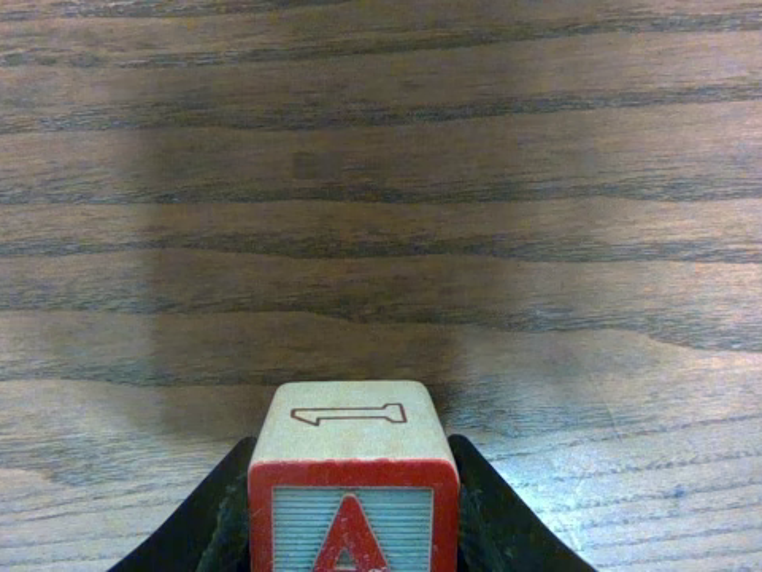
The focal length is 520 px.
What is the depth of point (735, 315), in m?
0.097
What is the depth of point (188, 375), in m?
0.099
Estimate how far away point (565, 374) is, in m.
0.099
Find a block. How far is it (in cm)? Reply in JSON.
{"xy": [351, 469], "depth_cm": 7.0}
